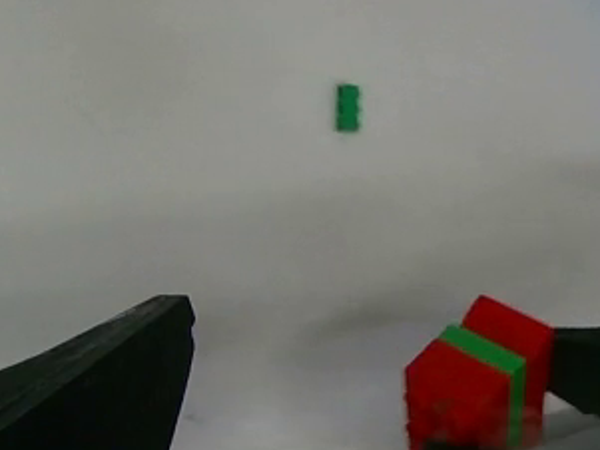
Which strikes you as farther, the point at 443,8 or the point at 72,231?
the point at 443,8

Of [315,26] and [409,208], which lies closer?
[315,26]

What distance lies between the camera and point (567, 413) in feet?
1.562

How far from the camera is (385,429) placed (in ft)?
1.354

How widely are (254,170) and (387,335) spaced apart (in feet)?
0.372

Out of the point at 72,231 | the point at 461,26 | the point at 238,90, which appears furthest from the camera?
the point at 461,26

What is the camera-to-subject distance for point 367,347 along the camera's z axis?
1.336ft

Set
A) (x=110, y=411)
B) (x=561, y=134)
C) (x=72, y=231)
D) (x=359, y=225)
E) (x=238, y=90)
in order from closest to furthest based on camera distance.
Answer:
(x=110, y=411), (x=72, y=231), (x=238, y=90), (x=359, y=225), (x=561, y=134)

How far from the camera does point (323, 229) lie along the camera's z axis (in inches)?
15.55

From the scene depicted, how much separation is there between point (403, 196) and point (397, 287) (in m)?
0.049

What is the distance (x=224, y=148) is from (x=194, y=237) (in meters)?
0.043

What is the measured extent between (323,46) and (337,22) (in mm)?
15

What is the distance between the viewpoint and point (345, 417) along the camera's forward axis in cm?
40.2

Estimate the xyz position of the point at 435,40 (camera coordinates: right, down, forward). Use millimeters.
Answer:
(75, -102, 427)

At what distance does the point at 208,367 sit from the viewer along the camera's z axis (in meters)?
0.368

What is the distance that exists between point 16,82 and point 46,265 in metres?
0.074

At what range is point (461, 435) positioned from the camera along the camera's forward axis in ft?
0.825

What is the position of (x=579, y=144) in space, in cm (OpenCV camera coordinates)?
(17.7, -5.2, 47.9)

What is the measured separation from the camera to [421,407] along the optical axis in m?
0.260

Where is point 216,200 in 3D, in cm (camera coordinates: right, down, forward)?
(-3.7, -1.1, 36.9)

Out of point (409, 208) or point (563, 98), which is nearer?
point (409, 208)

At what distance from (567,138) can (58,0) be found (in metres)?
0.299

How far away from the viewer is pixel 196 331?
0.366 metres
